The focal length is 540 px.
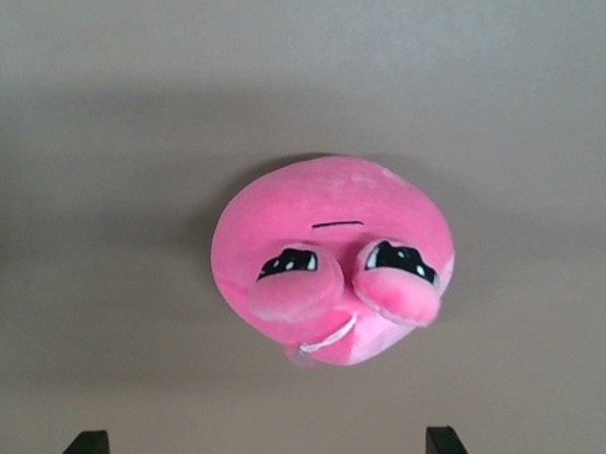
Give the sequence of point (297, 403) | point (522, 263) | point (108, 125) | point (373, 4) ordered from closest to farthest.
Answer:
1. point (373, 4)
2. point (108, 125)
3. point (522, 263)
4. point (297, 403)

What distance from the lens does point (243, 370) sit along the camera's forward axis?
1.754 ft

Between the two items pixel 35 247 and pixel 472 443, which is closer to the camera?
pixel 35 247

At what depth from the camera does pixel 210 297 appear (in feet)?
1.676

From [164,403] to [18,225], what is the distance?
0.225m

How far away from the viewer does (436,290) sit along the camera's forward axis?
31.0cm

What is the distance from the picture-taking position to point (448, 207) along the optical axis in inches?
18.96

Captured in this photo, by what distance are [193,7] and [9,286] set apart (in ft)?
1.022

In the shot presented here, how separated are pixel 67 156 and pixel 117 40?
109mm

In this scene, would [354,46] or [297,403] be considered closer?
[354,46]

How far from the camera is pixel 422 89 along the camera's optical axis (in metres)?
0.451

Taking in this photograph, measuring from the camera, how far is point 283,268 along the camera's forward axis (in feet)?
1.055

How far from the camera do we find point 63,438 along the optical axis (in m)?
0.561

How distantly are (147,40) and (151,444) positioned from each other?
1.328ft

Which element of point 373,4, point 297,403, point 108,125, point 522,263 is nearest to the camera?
point 373,4

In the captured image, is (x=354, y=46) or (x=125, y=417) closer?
(x=354, y=46)

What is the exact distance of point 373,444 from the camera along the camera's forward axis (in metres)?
0.561

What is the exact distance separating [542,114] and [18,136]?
0.450 metres

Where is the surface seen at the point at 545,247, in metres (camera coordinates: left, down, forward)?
(-0.224, 0.019, 0.492)

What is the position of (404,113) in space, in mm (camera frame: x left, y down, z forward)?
(-86, -96, 457)

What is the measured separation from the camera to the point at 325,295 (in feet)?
1.005

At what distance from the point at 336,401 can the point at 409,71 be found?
1.073 feet

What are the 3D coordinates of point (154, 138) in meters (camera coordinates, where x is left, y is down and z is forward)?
(0.128, -0.076, 0.465)
